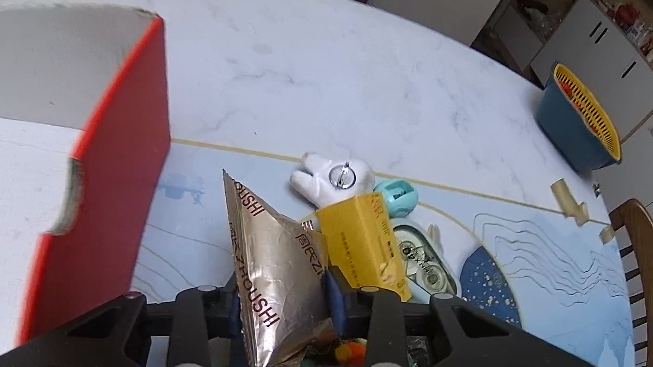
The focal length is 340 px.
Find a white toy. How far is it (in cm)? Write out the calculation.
Position in the image: (325, 181)
Endpoints: (290, 176), (372, 189)
Size in the image = √((372 - 290)² + (189 - 176)²) = 83 px
True size ≈ 5.8 cm
Distance from the camera = focal length · true size / size in the image = 340 · 5.8 / 83 = 23.8 cm
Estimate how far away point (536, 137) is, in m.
0.38
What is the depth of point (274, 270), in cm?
12.4
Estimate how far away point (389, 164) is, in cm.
27.9
